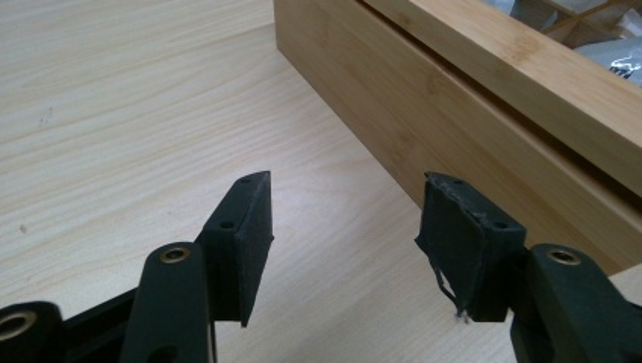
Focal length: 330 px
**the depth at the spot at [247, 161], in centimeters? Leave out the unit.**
18.9

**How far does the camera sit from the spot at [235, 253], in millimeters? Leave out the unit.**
72

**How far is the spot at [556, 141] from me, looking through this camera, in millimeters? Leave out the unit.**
102

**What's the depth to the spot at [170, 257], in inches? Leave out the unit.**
2.7

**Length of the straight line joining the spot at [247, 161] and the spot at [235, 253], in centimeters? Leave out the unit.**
12.2

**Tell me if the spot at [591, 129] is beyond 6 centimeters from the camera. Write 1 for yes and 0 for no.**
1

